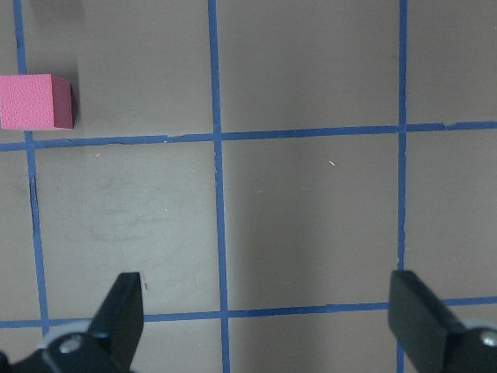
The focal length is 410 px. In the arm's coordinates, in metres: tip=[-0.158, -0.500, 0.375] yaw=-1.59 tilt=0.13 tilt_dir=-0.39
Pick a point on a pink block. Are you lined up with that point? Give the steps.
Pink block: pixel (35, 102)
Going straight down, the gripper lands at: (237, 183)
Gap right in the picture ≈ -0.227 m
Gap up in the picture ≈ 0.100 m
Picture right, in the arm's axes = (cos(yaw), sin(yaw)) = (cos(-1.59), sin(-1.59)) = (-0.019, -1.000)
Picture up, in the arm's axes = (-sin(yaw), cos(yaw)) = (1.000, -0.019)
Move = gap right · picture right + gap up · picture up = -0.227 · (-0.019, -1.000) + 0.100 · (1.000, -0.019) = (0.104, 0.225) m
New position = tip + move = (-0.158, -0.500) + (0.104, 0.225) = (-0.054, -0.275) m
Length of the move = √(0.104² + 0.225²) = 0.248 m
Lined up (within 0.02 m)? 0.248 ≥ 0.02, so no
